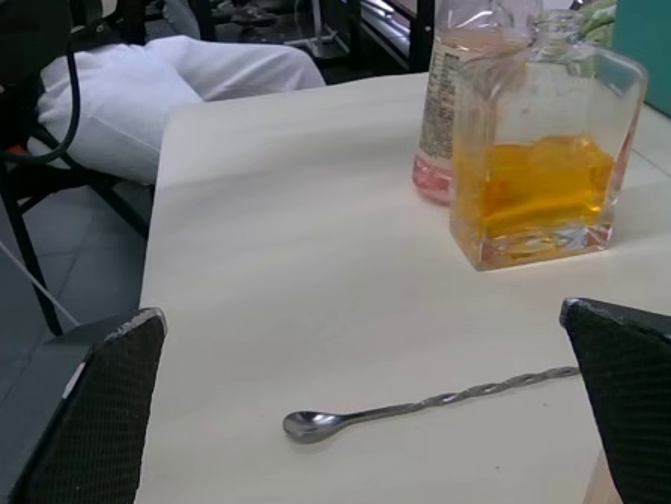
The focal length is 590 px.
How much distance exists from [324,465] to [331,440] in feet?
0.047

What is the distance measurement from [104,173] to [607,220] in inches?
33.05

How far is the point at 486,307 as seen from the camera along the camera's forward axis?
344 millimetres

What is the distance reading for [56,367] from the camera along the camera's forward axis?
67mm

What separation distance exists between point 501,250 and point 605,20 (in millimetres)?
407

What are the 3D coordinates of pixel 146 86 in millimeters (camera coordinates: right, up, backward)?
(-303, 265, -940)

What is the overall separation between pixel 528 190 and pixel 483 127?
0.158 feet

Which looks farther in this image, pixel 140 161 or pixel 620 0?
pixel 140 161

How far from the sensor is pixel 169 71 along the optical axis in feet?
3.255

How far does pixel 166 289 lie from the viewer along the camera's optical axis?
1.212ft

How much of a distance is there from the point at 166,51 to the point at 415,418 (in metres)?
1.010

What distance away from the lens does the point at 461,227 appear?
388 millimetres

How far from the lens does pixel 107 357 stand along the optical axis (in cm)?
7.3

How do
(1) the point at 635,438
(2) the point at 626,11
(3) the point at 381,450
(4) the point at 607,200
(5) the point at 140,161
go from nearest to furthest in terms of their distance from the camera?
1. (1) the point at 635,438
2. (3) the point at 381,450
3. (4) the point at 607,200
4. (2) the point at 626,11
5. (5) the point at 140,161

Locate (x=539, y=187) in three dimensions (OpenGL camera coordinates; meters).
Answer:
(0.120, 0.038, -0.354)

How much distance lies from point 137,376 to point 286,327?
252 mm

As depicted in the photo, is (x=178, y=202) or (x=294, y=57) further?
(x=294, y=57)

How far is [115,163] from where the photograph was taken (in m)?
0.930

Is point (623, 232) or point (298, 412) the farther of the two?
point (623, 232)

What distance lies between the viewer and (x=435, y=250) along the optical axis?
39.4 cm

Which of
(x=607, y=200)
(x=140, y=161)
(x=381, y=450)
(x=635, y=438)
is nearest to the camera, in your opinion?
(x=635, y=438)

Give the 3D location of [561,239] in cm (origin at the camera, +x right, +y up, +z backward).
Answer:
(14.2, 0.7, -37.5)

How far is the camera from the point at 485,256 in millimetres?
369
